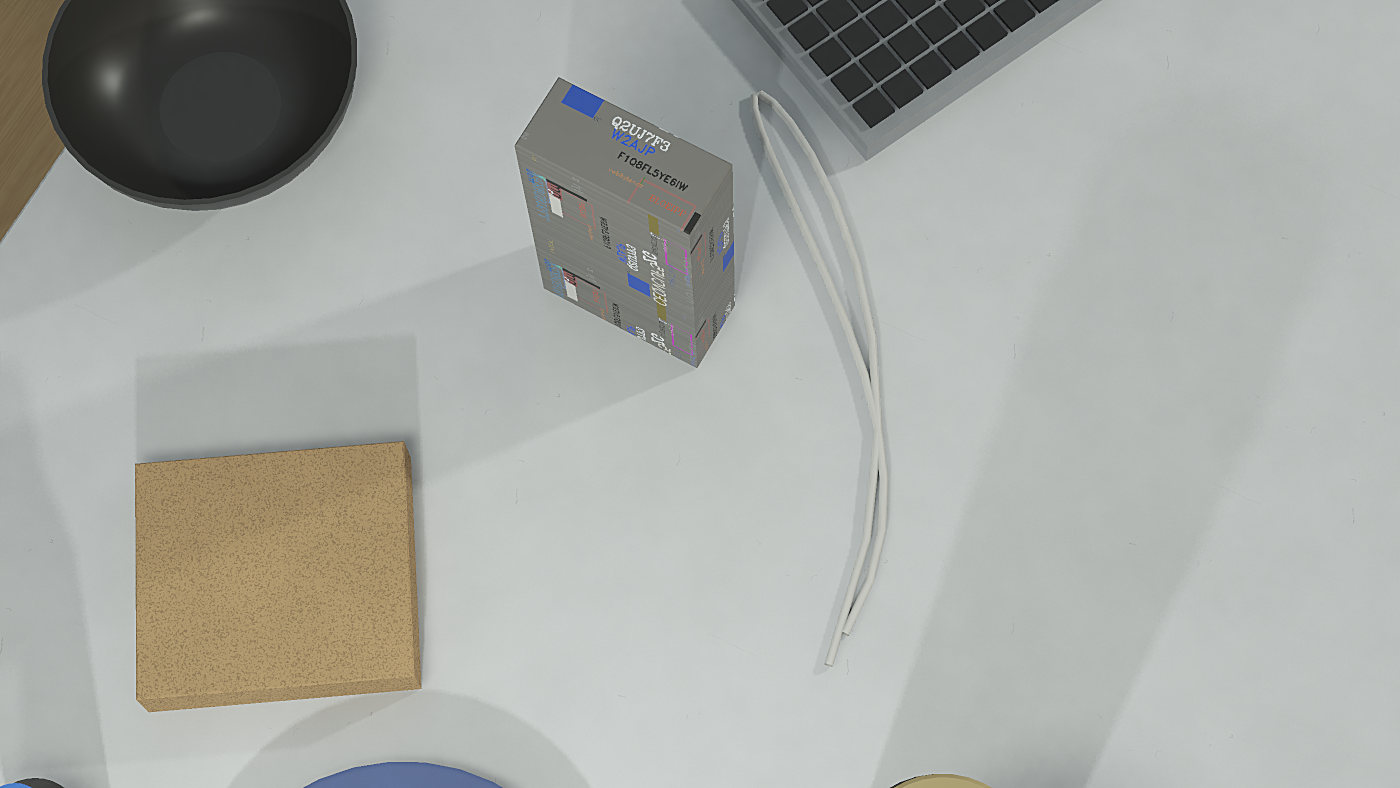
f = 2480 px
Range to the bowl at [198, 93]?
1.34 metres
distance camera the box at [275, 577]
1.22 metres
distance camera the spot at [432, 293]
1.30 metres
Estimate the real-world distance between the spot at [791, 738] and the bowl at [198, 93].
0.47 metres
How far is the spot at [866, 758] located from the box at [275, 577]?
0.30 metres
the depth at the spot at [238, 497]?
1.23 metres
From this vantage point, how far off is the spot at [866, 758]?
1.21 metres
